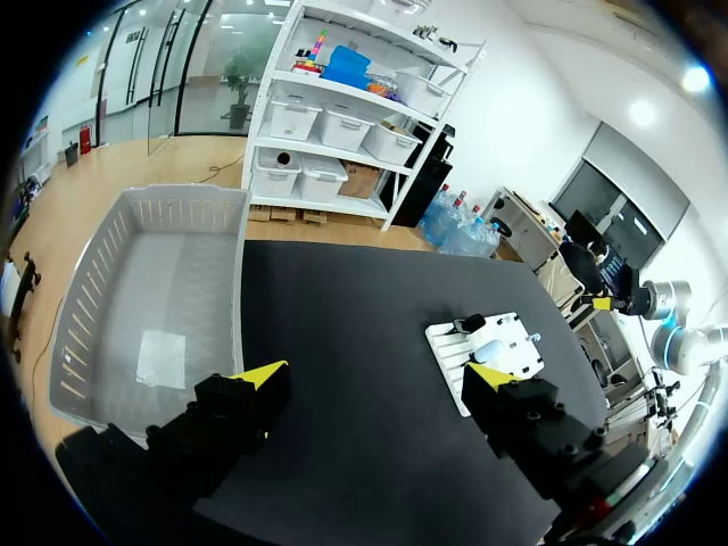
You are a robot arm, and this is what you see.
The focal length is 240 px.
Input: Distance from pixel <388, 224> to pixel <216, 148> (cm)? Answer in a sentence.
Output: The actual distance between pixel <216, 148> and pixel <388, 224> is close to 210.3 cm.
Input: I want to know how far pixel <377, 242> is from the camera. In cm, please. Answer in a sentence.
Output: The camera is separated from pixel <377, 242> by 181.9 cm.
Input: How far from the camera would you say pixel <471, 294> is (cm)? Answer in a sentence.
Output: The distance between the lens and pixel <471, 294> is 49.7 cm.
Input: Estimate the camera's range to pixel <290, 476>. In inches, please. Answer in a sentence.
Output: The distance from the camera to pixel <290, 476> is 6.4 in.
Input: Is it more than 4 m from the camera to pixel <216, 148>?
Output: no
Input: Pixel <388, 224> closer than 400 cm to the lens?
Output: yes
